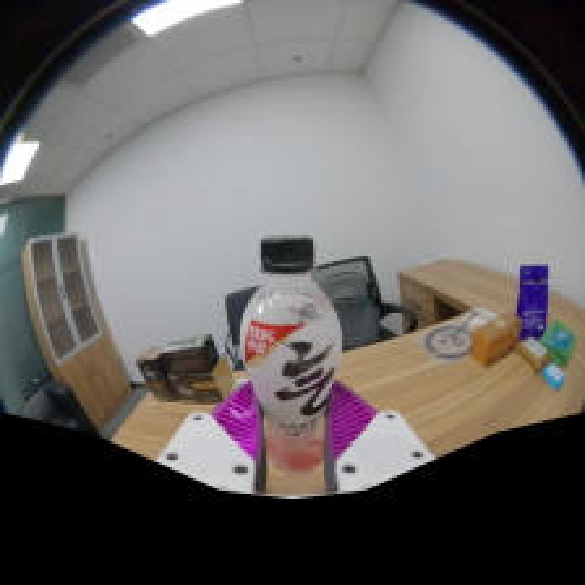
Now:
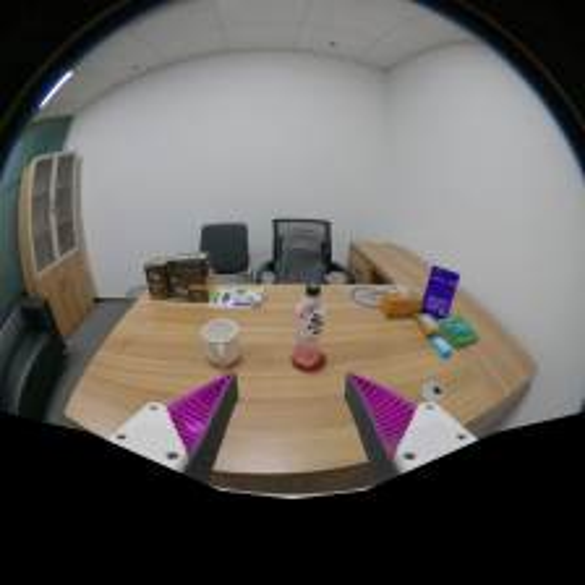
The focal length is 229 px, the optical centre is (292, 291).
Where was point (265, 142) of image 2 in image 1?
[270, 186]
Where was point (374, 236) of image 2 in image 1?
[420, 258]
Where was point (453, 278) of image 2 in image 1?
[543, 273]
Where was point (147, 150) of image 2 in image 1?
[148, 223]
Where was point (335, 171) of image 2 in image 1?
[356, 197]
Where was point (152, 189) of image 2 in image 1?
[164, 264]
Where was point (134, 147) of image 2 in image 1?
[134, 222]
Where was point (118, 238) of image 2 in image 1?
[141, 322]
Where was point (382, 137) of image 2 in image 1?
[390, 144]
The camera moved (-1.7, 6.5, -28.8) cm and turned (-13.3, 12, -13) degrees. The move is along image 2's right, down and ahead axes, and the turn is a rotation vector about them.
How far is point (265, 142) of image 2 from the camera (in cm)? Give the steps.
In image 1: (270, 186)
Lens distortion: too large to triangulate
Depth by eye ≈ 158.7 cm
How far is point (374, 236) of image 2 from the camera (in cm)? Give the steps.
In image 1: (420, 258)
Lens distortion: too large to triangulate
Depth by eye ≈ 205.1 cm
